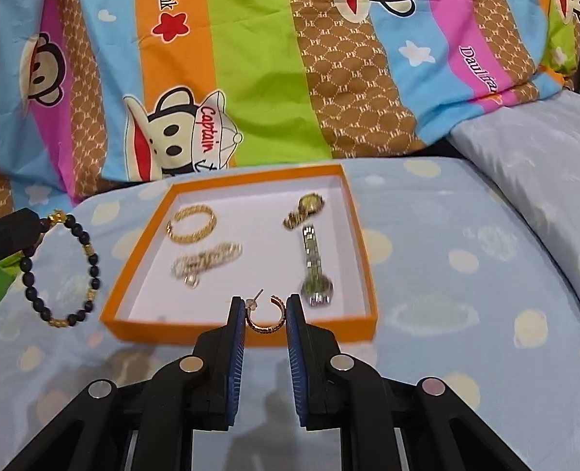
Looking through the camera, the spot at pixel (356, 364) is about 8.0cm away.
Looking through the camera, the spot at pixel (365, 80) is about 43.3cm away.
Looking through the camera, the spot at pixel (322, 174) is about 34.2cm away.
